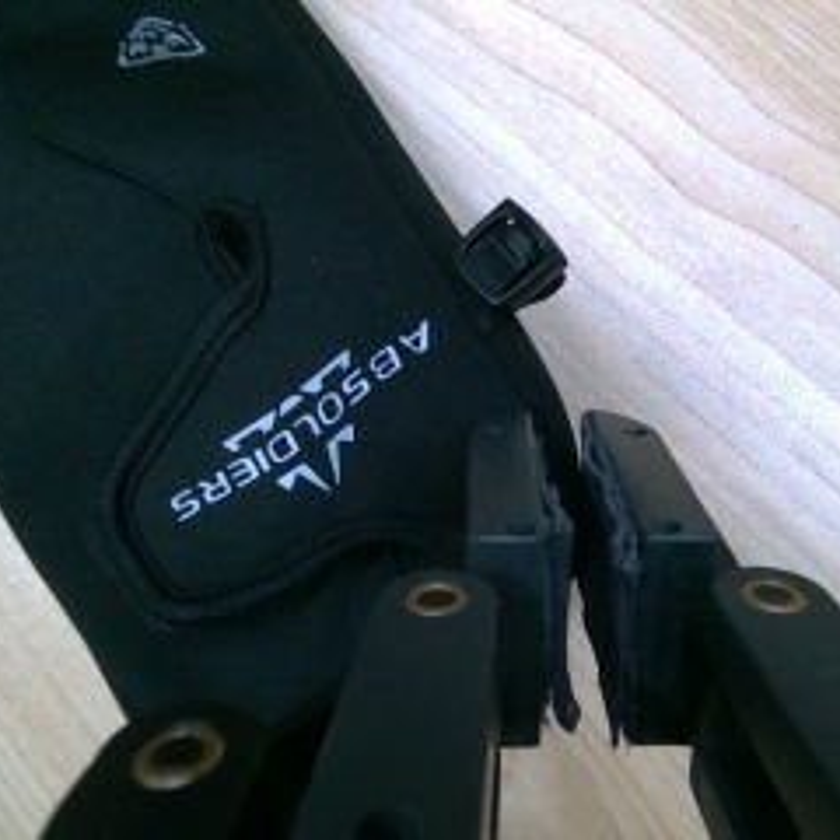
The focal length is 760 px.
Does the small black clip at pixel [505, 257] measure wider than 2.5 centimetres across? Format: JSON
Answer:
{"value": false}
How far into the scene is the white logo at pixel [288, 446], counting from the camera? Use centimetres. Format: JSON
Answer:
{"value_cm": 10.6}
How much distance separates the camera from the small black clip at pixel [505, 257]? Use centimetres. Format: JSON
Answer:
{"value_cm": 11.0}
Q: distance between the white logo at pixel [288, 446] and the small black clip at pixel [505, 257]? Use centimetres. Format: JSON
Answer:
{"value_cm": 4.1}
